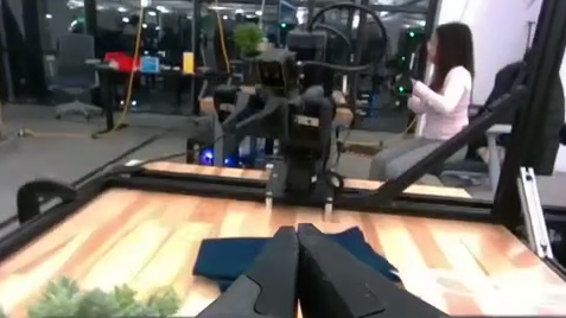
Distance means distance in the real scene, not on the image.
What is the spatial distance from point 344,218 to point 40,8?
438.7 cm

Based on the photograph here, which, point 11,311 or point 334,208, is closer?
point 11,311

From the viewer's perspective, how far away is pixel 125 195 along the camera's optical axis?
67.6 centimetres

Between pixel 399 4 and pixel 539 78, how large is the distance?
329.2 cm

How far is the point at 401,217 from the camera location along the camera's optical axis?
681 millimetres

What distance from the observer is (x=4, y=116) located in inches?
151.96

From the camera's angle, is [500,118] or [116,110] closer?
[500,118]

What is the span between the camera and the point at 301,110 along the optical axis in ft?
1.74

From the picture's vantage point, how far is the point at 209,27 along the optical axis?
12.251ft

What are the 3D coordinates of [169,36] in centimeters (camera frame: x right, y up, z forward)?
(-115.3, 123.7, 384.8)

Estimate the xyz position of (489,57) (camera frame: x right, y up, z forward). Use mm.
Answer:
(1817, 893, 3527)

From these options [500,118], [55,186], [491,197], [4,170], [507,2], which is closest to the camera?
[55,186]

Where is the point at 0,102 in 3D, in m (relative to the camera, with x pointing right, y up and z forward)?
(-2.980, 0.597, 3.860)

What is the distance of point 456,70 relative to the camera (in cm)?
196.4

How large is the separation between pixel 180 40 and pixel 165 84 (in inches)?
18.61

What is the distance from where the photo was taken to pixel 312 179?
27.28 inches

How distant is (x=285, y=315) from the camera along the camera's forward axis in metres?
0.06

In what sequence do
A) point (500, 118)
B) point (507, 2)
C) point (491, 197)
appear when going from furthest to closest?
point (507, 2) > point (491, 197) > point (500, 118)

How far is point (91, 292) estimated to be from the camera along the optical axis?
0.20 metres

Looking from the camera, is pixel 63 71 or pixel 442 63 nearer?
pixel 442 63

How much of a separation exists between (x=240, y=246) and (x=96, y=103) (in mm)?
4065

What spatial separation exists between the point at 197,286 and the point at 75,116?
4291mm

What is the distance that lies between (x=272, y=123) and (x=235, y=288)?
45.3 centimetres
